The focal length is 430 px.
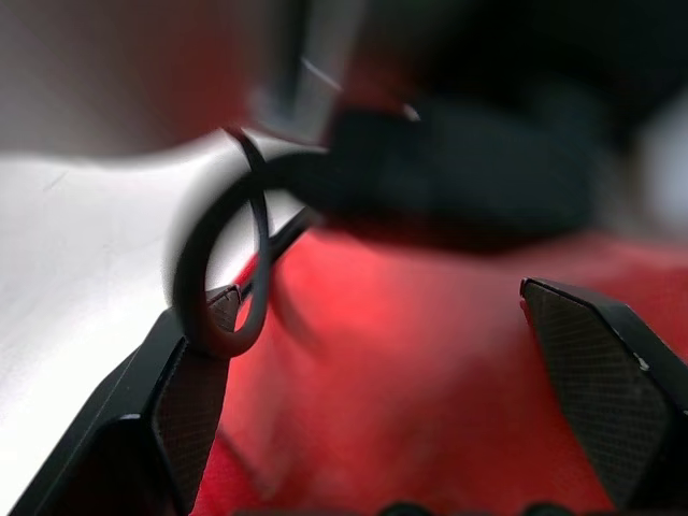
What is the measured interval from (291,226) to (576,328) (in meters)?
0.08

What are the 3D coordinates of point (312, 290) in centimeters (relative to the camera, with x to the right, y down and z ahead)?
(-0.7, 0.9, 11.6)

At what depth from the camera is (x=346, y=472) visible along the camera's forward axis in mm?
88

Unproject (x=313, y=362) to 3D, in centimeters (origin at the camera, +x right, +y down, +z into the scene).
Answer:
(-0.6, 2.6, 10.6)

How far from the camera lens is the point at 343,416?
95mm

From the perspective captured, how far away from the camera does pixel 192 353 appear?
7.1 cm

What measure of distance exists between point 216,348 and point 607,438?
71mm

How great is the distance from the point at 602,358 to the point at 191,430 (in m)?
0.07

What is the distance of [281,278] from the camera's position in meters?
0.12

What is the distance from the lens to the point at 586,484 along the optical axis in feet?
0.26

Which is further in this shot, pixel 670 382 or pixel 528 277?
pixel 528 277

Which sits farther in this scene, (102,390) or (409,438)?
(409,438)

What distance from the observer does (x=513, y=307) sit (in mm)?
98

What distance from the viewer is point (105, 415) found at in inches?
2.29

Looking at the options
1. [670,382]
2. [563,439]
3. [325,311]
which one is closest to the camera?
[670,382]

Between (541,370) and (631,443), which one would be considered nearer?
(631,443)

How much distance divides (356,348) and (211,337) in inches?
1.58

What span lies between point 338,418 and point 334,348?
17 millimetres

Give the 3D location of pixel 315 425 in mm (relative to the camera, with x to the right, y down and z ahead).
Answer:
(-5, 38, 96)

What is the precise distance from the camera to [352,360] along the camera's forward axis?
103mm

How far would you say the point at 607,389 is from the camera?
0.238 ft

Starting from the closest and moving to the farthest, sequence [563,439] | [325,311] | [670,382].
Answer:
1. [670,382]
2. [563,439]
3. [325,311]
